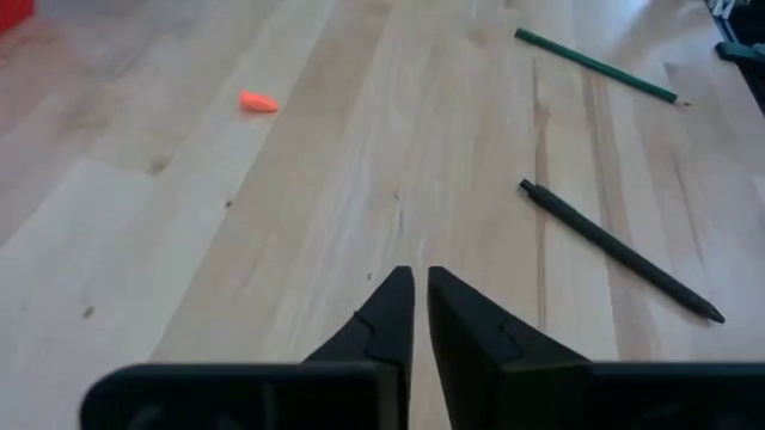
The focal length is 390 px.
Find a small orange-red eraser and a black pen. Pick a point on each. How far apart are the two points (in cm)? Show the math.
Small orange-red eraser: at (256, 102), depth ≈ 26.4 cm
Black pen: at (545, 198), depth ≈ 25.7 cm
Offset across the image ≈ 20.6 cm
Depth offset = 26.4 - 25.7 = 0.7 cm
Total distance = sqrt(offset across the image^2 + depth offset^2) = sqrt(20.6^2 + 0.7^2) = 20.6 cm
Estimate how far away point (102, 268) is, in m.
0.194
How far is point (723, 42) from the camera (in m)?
0.421
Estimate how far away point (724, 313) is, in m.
0.240
